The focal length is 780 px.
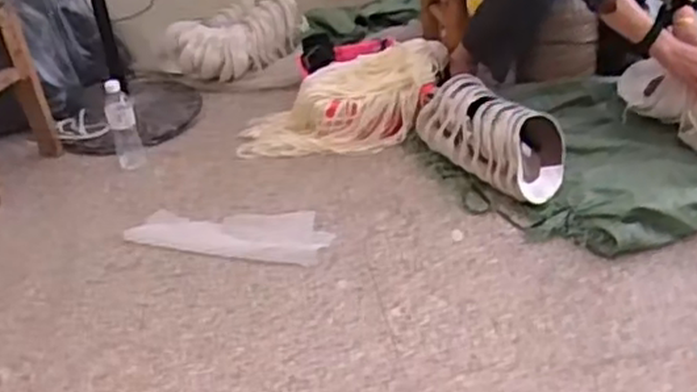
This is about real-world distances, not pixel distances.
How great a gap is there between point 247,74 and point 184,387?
1.124m

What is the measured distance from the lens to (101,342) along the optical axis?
4.278 ft

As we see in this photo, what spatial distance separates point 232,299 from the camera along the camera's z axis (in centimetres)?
138.1

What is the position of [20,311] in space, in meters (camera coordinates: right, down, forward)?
(-0.583, 0.205, 1.379)

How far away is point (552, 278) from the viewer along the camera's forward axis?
1.375 meters

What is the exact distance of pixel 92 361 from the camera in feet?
4.163

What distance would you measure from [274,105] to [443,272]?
75.3cm

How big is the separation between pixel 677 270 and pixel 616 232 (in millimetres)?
121

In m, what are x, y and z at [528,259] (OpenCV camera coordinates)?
(0.327, 0.116, 1.414)

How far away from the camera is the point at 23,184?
173.1 centimetres

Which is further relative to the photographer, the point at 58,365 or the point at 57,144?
the point at 57,144

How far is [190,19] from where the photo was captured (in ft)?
7.157

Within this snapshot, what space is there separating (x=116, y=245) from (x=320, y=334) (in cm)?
49.8

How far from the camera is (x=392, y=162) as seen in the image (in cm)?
172.5

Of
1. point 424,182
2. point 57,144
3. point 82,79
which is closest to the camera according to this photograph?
point 424,182

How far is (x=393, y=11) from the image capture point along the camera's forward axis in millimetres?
2294

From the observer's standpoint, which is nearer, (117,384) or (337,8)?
(117,384)

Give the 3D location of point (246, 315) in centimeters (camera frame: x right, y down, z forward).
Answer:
(-17.7, 20.6, 134.6)

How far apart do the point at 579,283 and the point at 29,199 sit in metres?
1.147

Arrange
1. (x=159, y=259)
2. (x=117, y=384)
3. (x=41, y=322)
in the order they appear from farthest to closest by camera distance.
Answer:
(x=159, y=259), (x=41, y=322), (x=117, y=384)

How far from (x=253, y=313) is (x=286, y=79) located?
89.5 cm

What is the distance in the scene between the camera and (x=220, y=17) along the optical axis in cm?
218.2

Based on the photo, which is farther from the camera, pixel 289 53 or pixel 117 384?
pixel 289 53
